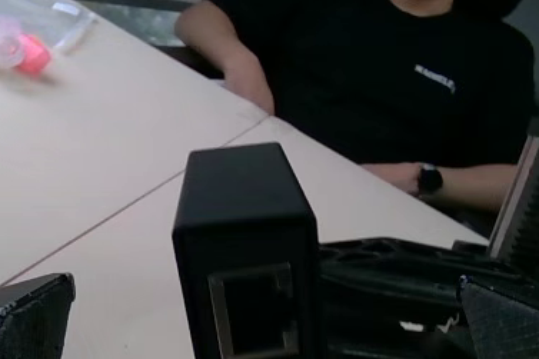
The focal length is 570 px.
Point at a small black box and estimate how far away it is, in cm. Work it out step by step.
Location: (246, 229)
Opposite edges: (194, 348), (322, 331)
Apparent span = √((322 - 194)² + (348 - 331)²) = 129 px
Real span ≈ 2.1 cm
Distance from the camera = focal length × real span / apparent span = 570 × 2.1 / 129 = 9.3 cm
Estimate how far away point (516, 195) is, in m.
0.150
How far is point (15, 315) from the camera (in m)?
0.078
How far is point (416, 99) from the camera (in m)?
0.885
